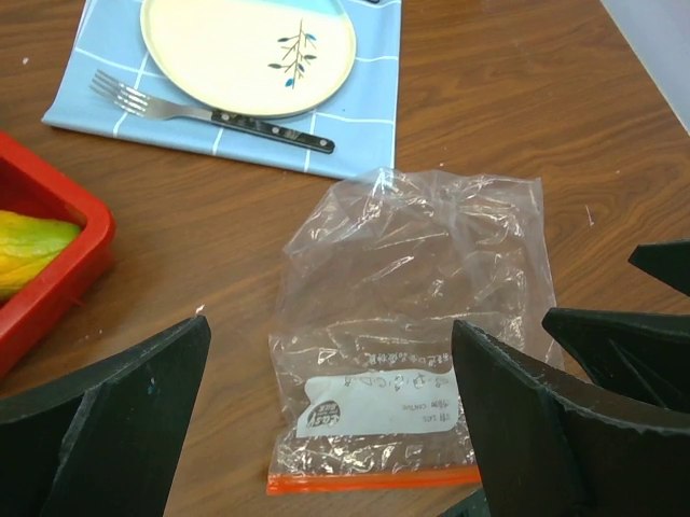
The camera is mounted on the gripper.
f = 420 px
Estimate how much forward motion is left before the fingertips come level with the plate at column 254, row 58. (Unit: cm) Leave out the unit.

34.4

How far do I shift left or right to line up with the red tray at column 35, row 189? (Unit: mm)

left 206

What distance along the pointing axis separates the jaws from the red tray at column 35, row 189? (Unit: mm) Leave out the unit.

146

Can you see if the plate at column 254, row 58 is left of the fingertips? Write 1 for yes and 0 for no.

1

